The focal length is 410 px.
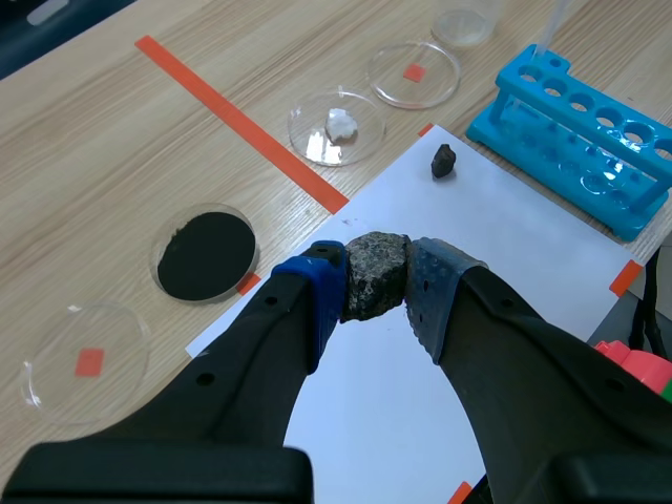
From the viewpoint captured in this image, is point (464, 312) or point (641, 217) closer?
point (464, 312)

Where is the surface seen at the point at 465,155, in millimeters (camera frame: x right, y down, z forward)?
(114, -94, 372)

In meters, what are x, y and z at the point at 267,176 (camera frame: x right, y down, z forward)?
(-0.065, -0.075, 0.373)

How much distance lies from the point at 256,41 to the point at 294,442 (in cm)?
40.6

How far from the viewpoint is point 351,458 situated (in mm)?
273

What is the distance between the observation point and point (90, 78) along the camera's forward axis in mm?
436

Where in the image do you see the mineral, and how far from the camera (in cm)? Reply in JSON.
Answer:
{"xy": [373, 266], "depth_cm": 13.4}

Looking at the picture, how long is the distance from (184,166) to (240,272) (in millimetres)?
128

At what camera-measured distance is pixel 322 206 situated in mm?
357

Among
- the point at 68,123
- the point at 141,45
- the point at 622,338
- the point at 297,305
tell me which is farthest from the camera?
the point at 141,45

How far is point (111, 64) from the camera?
0.444 metres

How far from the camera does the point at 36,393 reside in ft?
0.985

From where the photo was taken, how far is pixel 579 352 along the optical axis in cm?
7.9

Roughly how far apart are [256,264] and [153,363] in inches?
4.22

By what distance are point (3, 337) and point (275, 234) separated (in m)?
0.226

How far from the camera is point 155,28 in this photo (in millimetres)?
466

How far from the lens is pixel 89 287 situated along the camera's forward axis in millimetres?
334

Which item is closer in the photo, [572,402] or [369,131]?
[572,402]

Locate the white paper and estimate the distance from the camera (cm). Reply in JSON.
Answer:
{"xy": [390, 404], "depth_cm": 28.6}
